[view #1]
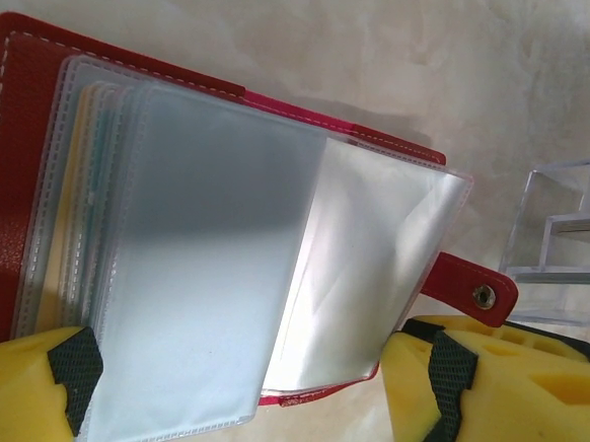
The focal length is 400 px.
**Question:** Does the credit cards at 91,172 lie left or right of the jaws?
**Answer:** Left!

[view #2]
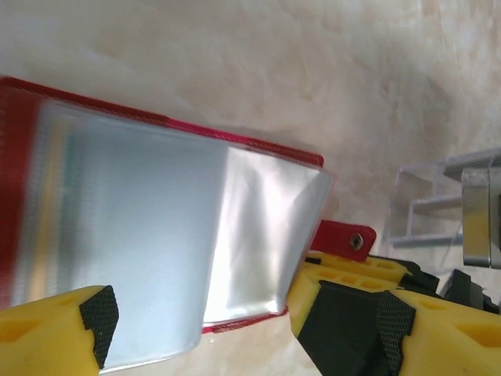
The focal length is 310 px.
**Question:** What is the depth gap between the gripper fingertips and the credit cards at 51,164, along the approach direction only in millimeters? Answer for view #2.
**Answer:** Roughly 28 mm.

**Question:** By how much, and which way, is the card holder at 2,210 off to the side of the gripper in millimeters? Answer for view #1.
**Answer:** It comes to 56 mm to the left.

